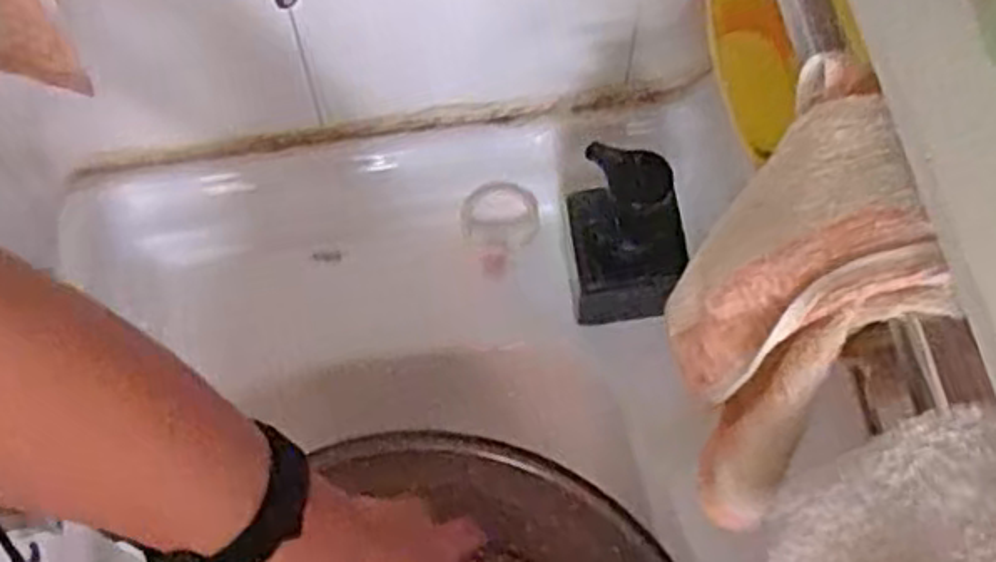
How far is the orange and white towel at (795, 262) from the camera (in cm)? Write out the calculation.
Edge pixels: (903, 150), (701, 494)
Real size: about 15.6 cm
Size in the image = sqrt((903 - 701)^2 + (494 - 150)^2) = 399 px
Focal length: about 1040 px
Distance = focal length * real size / size in the image = 1040 * 15.6 / 399 = 40.7 cm
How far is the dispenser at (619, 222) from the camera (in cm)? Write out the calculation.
Edge pixels: (602, 143), (619, 321)
Real size: about 10.8 cm
Size in the image = sqrt((619 - 602)^2 + (321 - 143)^2) = 179 px
Distance = focal length * real size / size in the image = 1040 * 10.8 / 179 = 62.7 cm
